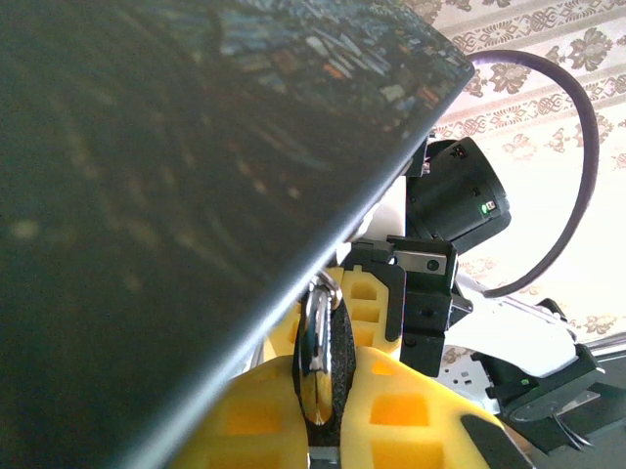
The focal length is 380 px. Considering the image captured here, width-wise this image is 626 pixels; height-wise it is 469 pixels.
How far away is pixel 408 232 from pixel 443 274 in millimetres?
65

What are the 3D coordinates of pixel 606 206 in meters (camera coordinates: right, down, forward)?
(0.569, -0.056, 0.738)

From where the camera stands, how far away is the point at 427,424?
0.205ft

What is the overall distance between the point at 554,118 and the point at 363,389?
2.571 ft

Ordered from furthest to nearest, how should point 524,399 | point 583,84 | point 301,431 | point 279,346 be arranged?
point 583,84
point 524,399
point 279,346
point 301,431

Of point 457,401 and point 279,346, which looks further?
point 279,346

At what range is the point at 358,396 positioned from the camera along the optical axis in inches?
2.77

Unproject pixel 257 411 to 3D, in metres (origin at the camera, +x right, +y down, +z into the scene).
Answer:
(-0.011, 0.032, 0.068)

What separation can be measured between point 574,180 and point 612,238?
15.7cm

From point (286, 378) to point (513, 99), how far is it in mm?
749

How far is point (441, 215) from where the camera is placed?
0.781 ft

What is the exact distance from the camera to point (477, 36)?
643 mm

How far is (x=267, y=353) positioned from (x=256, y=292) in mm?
101

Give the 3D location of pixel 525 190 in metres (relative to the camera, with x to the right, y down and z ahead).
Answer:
(0.405, -0.087, 0.732)

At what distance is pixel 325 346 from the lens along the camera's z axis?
76 mm

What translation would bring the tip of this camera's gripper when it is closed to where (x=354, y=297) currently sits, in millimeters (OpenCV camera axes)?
(14, -9, 61)

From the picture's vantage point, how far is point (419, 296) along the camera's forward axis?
184 mm

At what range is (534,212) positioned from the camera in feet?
2.450

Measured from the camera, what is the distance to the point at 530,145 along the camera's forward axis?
2.306 feet

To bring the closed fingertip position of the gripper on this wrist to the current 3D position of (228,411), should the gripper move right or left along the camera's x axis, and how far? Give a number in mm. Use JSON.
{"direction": "left", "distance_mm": 18}

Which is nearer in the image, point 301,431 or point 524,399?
point 301,431

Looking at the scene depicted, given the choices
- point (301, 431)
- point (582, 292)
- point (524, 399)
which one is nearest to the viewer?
point (301, 431)

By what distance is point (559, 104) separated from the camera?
678mm

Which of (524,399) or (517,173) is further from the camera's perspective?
(517,173)

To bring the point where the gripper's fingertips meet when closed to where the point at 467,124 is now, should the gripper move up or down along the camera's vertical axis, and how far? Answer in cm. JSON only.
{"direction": "up", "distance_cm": 23.6}

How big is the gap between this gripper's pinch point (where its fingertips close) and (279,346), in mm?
44

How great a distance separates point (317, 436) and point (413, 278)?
0.418 ft
